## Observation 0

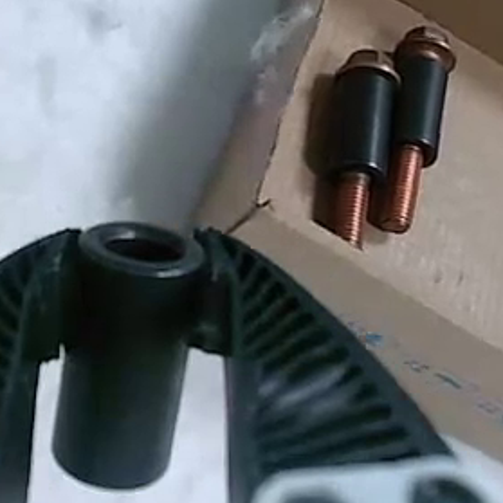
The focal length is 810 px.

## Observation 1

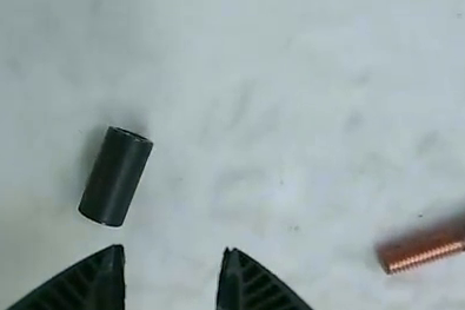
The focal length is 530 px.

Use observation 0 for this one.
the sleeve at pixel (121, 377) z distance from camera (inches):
5
